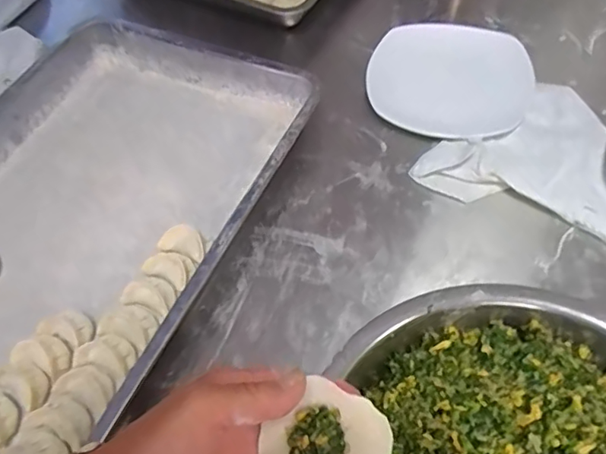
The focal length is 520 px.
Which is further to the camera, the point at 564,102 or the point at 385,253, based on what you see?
the point at 564,102

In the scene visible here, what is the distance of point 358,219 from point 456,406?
230 millimetres

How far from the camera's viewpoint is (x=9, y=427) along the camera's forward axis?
0.418m

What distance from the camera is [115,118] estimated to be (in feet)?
2.107

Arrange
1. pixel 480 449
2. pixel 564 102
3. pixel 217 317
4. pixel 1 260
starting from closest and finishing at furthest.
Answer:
pixel 480 449 < pixel 217 317 < pixel 1 260 < pixel 564 102

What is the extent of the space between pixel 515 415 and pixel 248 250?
283 mm

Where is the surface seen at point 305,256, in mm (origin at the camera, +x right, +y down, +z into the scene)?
(1, 30, 515)

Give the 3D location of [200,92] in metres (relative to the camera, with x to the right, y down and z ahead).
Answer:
(-0.131, -0.170, 0.654)

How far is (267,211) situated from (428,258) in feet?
0.554

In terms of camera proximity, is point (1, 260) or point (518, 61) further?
point (518, 61)

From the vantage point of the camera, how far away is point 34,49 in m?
0.663

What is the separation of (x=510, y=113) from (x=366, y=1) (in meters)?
0.317

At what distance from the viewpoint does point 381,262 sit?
50.9 centimetres

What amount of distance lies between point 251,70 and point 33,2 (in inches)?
16.36

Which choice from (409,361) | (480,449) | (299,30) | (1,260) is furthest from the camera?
(299,30)

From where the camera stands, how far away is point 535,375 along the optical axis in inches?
14.04

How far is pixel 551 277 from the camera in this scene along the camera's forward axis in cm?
49.4

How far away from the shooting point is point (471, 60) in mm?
622

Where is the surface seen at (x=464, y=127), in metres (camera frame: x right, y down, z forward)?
(0.174, -0.107, 0.582)

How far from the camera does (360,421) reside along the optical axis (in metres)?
0.312

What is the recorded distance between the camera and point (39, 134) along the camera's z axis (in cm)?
62.3

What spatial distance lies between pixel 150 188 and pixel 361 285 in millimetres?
261
